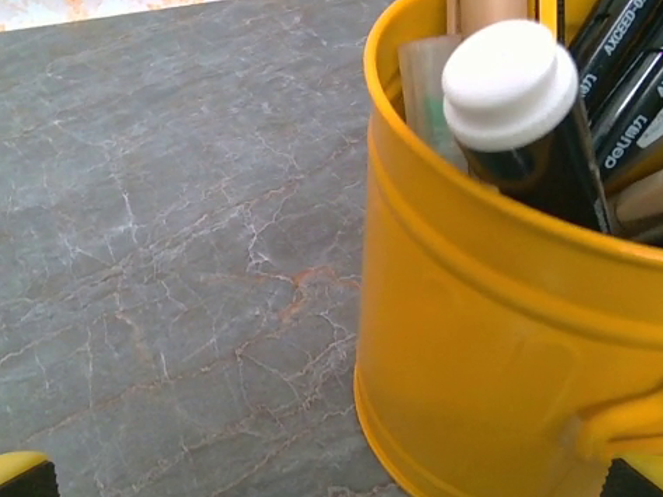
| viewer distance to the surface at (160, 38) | 13.8 in |
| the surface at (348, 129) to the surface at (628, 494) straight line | 8.8 in |
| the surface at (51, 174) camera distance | 10.2 in |
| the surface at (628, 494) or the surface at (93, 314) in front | The surface at (628, 494) |
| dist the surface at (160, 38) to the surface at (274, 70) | 3.4 in |
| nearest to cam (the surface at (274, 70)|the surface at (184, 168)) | The surface at (184, 168) |
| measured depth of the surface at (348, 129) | 11.0 in |
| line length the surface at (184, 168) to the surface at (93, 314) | 3.4 in |
